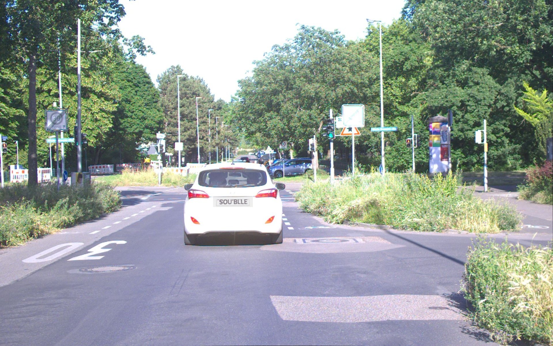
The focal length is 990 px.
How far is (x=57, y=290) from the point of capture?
38.4 ft

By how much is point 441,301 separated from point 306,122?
61518 mm

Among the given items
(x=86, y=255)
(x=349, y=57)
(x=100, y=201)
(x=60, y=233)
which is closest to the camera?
(x=86, y=255)

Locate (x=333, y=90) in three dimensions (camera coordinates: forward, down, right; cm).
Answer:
(7407, -585, 442)

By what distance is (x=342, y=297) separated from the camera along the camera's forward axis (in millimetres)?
10843

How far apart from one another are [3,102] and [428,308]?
7359 cm

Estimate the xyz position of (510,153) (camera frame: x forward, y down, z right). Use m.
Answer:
(73.93, -1.16, 17.66)

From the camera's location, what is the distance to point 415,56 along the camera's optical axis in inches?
3137

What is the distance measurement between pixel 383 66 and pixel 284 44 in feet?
26.7

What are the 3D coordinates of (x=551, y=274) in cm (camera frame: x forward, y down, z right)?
(903, 95, 253)

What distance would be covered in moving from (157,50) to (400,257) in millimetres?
23169

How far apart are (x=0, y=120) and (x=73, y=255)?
215 ft

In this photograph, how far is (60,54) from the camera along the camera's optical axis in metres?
35.7

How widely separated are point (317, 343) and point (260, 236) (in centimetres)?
950

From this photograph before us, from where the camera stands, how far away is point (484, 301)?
9.29 m

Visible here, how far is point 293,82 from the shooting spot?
75186 millimetres

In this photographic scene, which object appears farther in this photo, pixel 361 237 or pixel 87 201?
pixel 87 201

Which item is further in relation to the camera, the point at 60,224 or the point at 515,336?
the point at 60,224

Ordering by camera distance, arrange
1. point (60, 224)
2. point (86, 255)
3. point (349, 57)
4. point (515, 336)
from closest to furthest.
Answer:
1. point (515, 336)
2. point (86, 255)
3. point (60, 224)
4. point (349, 57)

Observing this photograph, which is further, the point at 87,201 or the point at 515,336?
the point at 87,201

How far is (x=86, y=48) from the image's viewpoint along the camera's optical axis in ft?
119

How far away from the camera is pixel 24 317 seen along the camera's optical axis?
971 cm

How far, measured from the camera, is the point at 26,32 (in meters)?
32.2
